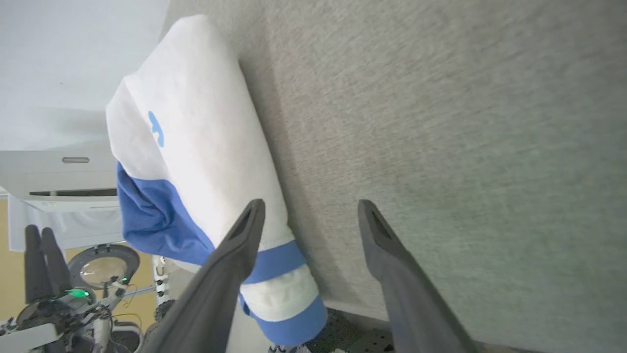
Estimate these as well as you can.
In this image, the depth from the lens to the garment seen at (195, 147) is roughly 0.15 m.
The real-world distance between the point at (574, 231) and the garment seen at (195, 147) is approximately 0.18 m.
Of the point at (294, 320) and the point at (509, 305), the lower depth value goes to the point at (509, 305).
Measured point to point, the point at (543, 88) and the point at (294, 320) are 0.16 m apart.
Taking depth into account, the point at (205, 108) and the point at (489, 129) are 0.15 m apart.
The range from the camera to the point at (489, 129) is 0.08 m.
